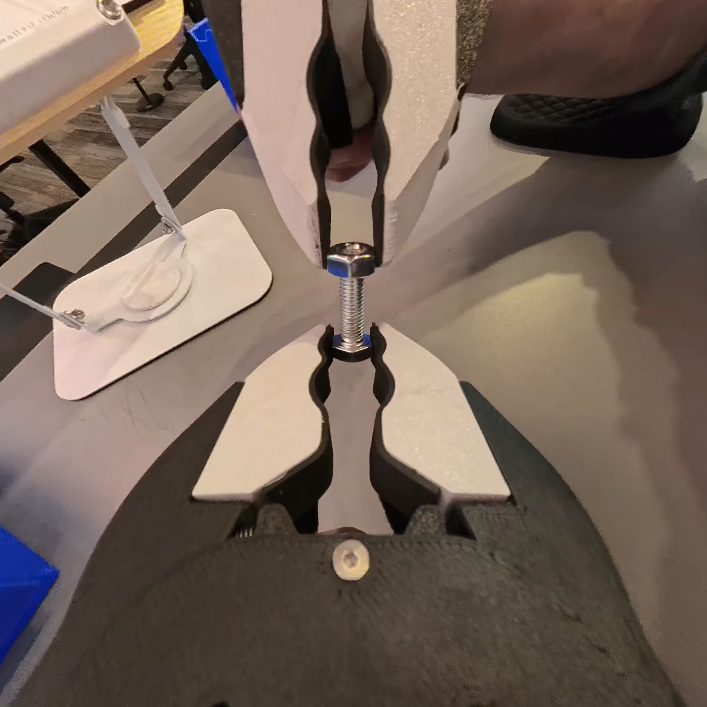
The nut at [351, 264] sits 99 millimetres from the camera.
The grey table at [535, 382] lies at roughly 207 millimetres from the camera.
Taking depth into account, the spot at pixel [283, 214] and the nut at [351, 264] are 30 millimetres apart.
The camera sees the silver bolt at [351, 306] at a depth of 111 millimetres.
